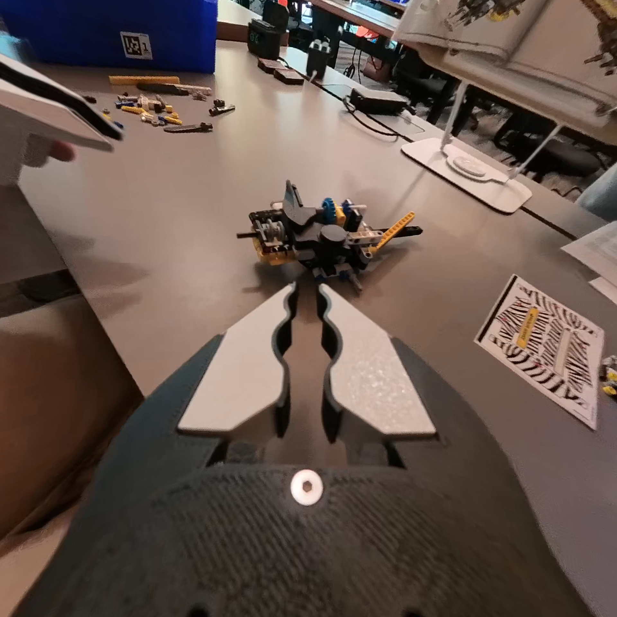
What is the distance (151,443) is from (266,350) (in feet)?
0.13

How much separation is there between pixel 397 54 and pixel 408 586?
2.21 metres

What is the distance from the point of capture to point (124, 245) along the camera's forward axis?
0.711 ft

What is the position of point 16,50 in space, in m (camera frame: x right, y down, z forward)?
(-0.426, -0.376, 0.377)

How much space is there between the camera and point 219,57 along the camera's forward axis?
0.57 metres

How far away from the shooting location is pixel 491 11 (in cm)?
30.9

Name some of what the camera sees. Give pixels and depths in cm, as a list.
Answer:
- striped sticker sheet (547, 347): 25.4 cm
- blue bin (100, 30): 37.6 cm

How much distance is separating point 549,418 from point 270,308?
246 mm

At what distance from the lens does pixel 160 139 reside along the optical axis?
1.061 ft

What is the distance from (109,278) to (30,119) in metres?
0.10

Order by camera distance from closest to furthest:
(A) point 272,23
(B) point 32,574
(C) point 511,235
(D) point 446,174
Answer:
(B) point 32,574
(C) point 511,235
(D) point 446,174
(A) point 272,23

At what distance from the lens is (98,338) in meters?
0.25

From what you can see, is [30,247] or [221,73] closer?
[221,73]

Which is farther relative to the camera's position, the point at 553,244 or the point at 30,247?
the point at 30,247

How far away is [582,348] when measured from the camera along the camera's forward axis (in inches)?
10.37

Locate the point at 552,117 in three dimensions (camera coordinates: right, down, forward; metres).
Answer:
(0.310, -0.243, 0.329)

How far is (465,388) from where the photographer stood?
206mm

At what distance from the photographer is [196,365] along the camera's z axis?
8.2 centimetres
